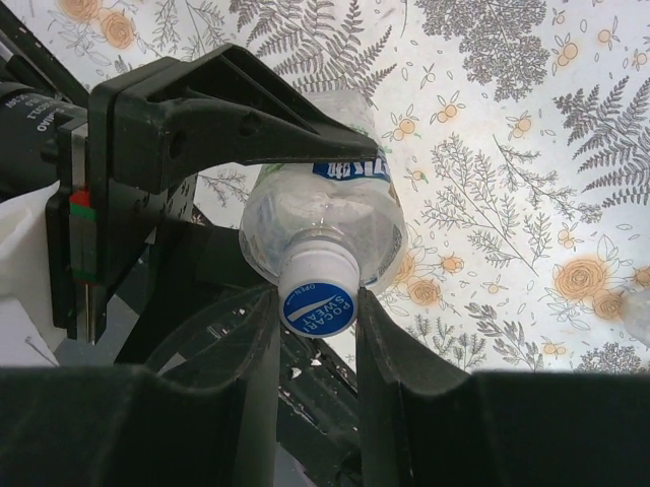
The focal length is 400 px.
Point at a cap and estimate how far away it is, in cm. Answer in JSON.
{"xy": [319, 274], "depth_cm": 13.3}
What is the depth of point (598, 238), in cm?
35.0
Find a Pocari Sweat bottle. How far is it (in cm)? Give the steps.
Position in the image: (323, 232)
Edges: (312, 165), (335, 332)
Apparent span = √((335 - 312)² + (332 - 165)²) = 169 px
Real span ≈ 6.9 cm
Depth = focal length × real span / apparent span = 400 × 6.9 / 169 = 16.3 cm
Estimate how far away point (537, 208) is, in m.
0.35
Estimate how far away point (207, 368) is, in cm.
7.6
